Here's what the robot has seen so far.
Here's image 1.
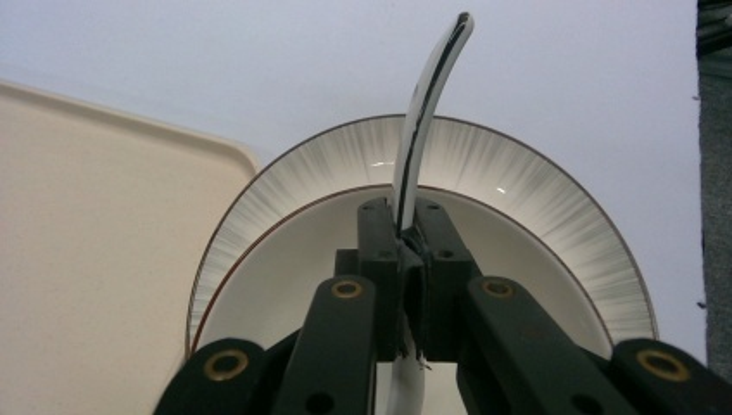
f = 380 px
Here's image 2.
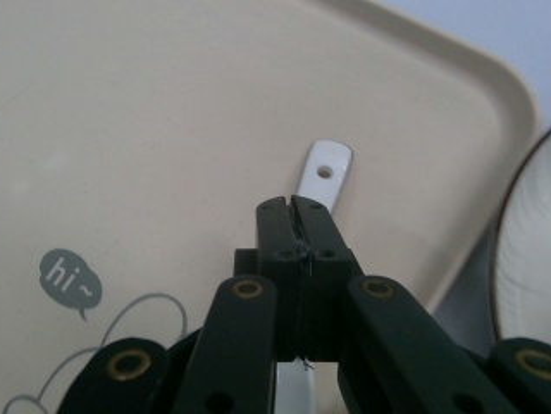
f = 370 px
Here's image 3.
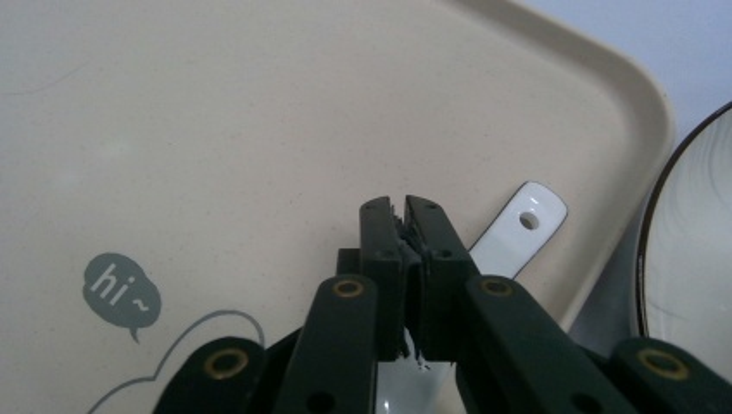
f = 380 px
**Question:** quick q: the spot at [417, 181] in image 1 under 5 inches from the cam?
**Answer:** yep

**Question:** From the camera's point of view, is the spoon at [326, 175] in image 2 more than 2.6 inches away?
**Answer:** yep

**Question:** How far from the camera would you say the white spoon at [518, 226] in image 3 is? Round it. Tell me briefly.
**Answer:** About 5 inches from the camera.

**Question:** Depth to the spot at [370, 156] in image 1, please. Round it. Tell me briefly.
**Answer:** About 8 inches.

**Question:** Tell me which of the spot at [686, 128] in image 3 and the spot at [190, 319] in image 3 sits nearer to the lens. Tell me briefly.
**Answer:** Looks like the spot at [190, 319] in image 3.

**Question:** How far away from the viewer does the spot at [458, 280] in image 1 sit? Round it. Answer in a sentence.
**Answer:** The depth is 3 inches.

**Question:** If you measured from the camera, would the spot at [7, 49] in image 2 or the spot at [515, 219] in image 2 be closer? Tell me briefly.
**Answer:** The spot at [515, 219] in image 2.

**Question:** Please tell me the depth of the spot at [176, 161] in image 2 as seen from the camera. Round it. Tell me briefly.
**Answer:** 6 inches or so.

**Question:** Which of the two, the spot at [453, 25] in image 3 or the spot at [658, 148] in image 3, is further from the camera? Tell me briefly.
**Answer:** The spot at [453, 25] in image 3.

